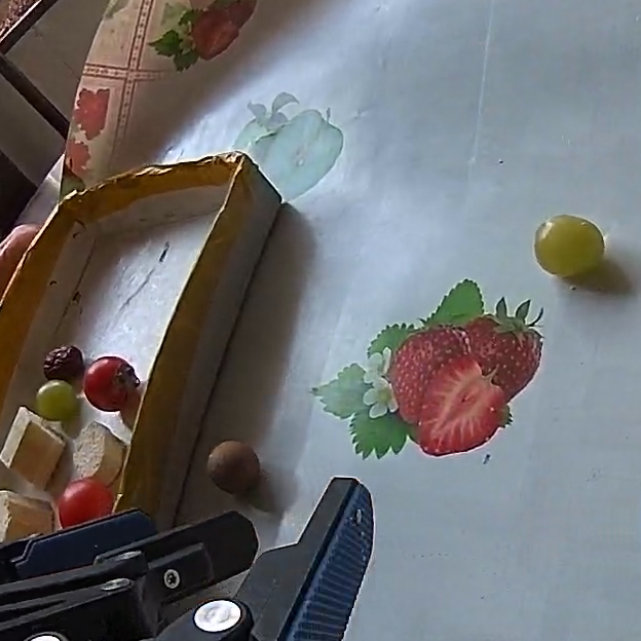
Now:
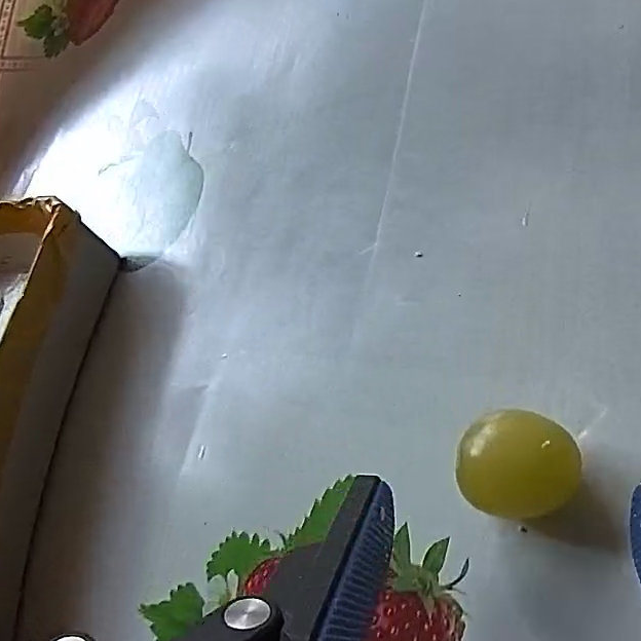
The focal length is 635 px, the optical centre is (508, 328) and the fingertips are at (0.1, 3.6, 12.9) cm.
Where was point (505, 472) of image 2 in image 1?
[562, 245]
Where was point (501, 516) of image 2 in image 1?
[561, 275]
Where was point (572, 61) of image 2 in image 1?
[585, 48]
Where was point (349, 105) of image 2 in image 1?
[444, 84]
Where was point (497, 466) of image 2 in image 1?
[557, 242]
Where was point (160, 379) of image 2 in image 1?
[326, 256]
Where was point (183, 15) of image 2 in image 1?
[303, 35]
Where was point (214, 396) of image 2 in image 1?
[369, 256]
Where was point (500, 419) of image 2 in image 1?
[556, 218]
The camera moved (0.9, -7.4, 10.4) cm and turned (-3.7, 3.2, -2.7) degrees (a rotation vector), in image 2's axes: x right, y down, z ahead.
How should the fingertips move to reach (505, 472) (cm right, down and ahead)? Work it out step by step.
In image 1: (562, 245)
Lens distortion: small
Corrected for the turn = (562, 245) rotated by (3.7, -3.2, 2.7) degrees = (532, 205)
Shift in y = 205 − 472 = -267 px
Pixels from centre = 205 − 328 = -123 px
Depth = (focal length × move down − pixels from centre × move ahead) / shift = (635 × (-7.4) − (-123) × 10.4) / (-267) = (-4699 − (-1279.2)) / (-267) = -3419.8 / (-267) = 12.8 cm
Right of the camera = (x − centre x) × depth / focal length = (505 − 508) × 12.8 / 635 = -0.1 cm
Down from the camera = (y − centre y) × depth / focal length = (472 − 328) × 12.8 / 635 = 2.9 cm
Offset = (right, down, depth) − fingertips = (-0.1, 2.9, 12.8) − (0.1, 3.6, 12.9) = (-0.2, -0.7, -0.1) cm
If I closed now, would that point be between the fingertips? yes
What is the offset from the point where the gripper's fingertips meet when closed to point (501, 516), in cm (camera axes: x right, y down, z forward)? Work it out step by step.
In image 1: (561, 275)
Lens distortion: small
Corrected for the turn = (561, 275) rotated by (3.7, -3.2, 2.7) degrees = (529, 235)
Shift in y = 235 − 516 = -281 px
Pixels from centre = 235 − 328 = -93 px
Depth = (focal length × move down − pixels from centre × move ahead) / shift = (635 × (-7.4) − (-93) × 10.4) / (-281) = (-4699 − (-967.2)) / (-281) = -3731.8 / (-281) = 13.3 cm
Right of the camera ≈ -0.2 cm
Down from the camera ≈ 4.1 cm
Offset = (right, down, depth) − fingertips = (-0.2, 4.1, 13.3) − (0.1, 3.6, 12.9) = (-0.3, 0.5, 0.4) cm
If I closed now, would that point be between the fingertips? yes
